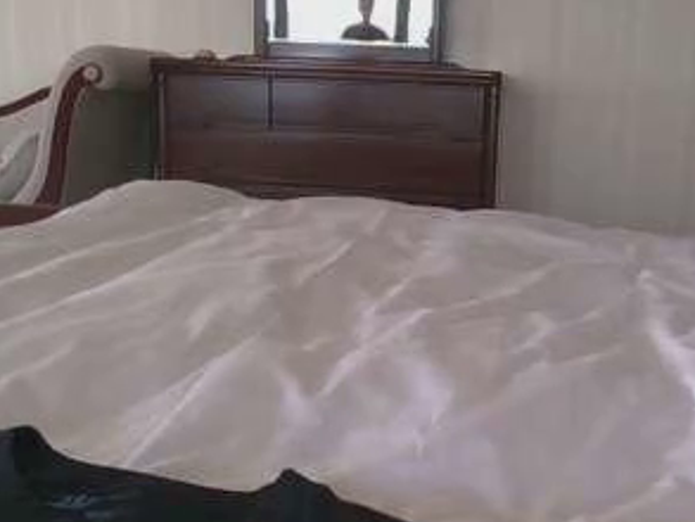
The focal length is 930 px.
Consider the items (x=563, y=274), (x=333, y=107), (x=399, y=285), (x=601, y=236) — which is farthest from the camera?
(x=333, y=107)

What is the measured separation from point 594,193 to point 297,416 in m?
2.979

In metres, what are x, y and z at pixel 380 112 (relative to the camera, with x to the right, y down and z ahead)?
(0.115, -0.472, 3.053)

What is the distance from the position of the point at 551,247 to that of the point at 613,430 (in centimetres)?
74.9

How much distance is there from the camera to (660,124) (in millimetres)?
3332

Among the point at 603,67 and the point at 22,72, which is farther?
the point at 22,72

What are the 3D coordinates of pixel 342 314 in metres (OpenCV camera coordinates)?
(-0.003, 0.052, 0.884)

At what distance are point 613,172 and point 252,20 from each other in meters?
1.429

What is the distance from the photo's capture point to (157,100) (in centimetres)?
319.6

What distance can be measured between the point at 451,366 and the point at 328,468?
0.175 metres

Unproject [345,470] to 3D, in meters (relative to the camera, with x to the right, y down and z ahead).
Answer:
(-0.001, 0.125, 0.547)

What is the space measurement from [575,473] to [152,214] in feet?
3.201

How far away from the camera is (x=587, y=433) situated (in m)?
0.599

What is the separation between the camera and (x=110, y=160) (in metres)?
3.254

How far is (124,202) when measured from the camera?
4.770ft

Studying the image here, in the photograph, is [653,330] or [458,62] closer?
[653,330]

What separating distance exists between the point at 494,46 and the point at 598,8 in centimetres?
39.2

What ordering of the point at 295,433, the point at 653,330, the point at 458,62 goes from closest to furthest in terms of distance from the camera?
1. the point at 295,433
2. the point at 653,330
3. the point at 458,62

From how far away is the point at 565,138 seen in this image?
340.5 cm

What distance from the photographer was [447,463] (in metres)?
0.550

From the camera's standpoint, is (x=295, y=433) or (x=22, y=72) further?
(x=22, y=72)

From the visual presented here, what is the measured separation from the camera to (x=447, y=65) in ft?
10.830

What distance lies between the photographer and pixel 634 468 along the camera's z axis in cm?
55.7
